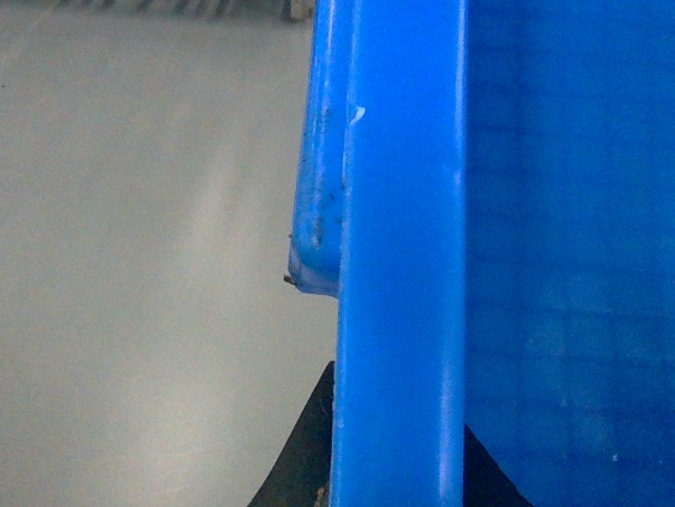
### At what distance from the camera does point <455, 123> appear? A rough figure will do.
65 mm

### What's the z-distance of point <643, 255> from the camera? A rough figure will do.
221 mm

### I'd like the distance from the camera to point <264, 495>. A rough figure will do.
62 mm

### I wonder if point <331, 201> is further away from the camera than point <577, 156>. True or false?
false

### Range to point <663, 14>? A rough figure will do.
246 mm

